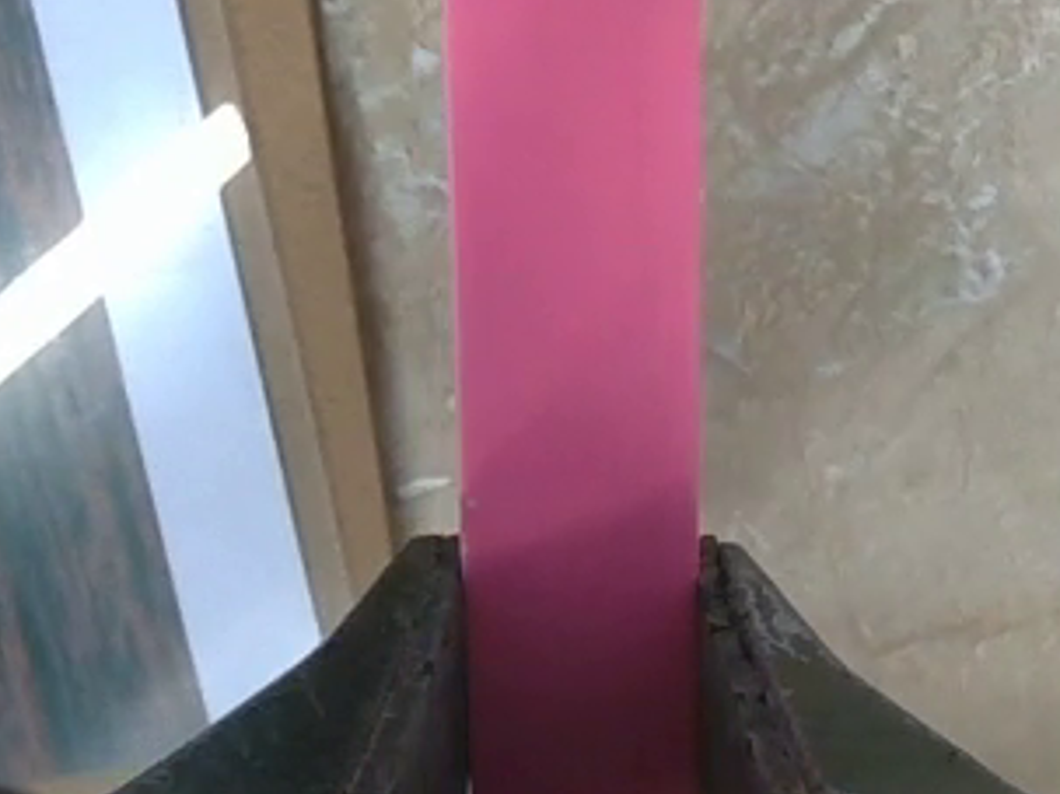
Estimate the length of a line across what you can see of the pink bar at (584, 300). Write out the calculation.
Actual size ≈ 1.9 cm
Edge pixels: (460, 300), (697, 300)
Size in the image = 697 - 460 = 237 px
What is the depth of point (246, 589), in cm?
18.4
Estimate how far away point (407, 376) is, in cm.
18.1
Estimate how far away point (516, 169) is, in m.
0.121
